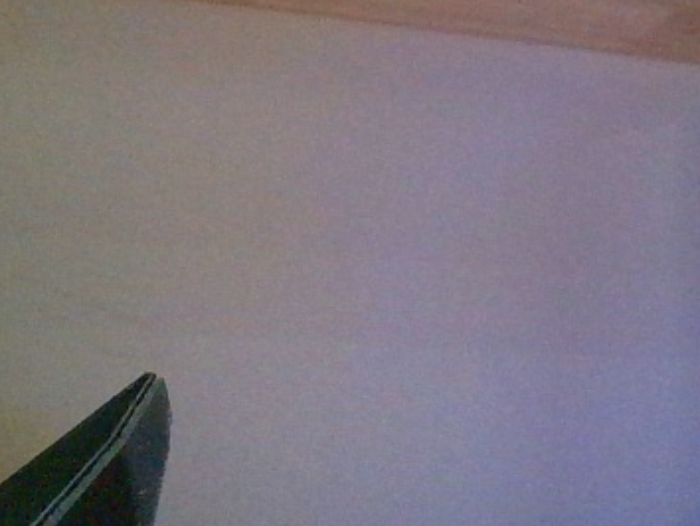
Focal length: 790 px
Find the distance between the spot at pixel (93, 487) and the camera. [centimetres] Number only. 8.5
Find the distance between the spot at pixel (99, 463) and the camera. [centimetres] Number only. 8.7
Find the distance between the spot at pixel (137, 505) and the camera. [centimetres] Number only. 9.6
Find the distance between the spot at pixel (695, 42) and the camera. [centimetres] Number only. 49.8
